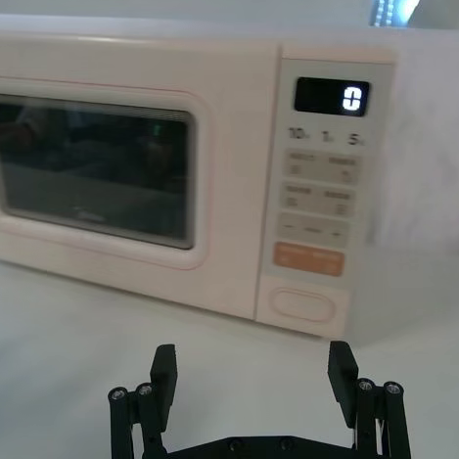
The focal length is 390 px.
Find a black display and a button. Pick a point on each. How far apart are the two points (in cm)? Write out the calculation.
Black display: pixel (318, 96), depth ≈ 27.7 cm
Button: pixel (292, 255), depth ≈ 32.6 cm
Offset across the image ≈ 11.9 cm
Depth offset = 32.6 − 27.7 = 4.9 cm
Straight-line distance = √(offset across the image² + depth offset²) = √(11.9² + 4.9²) = 12.9 cm
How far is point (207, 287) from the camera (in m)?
0.367
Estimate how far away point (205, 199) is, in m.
0.337
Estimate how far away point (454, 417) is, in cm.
28.9
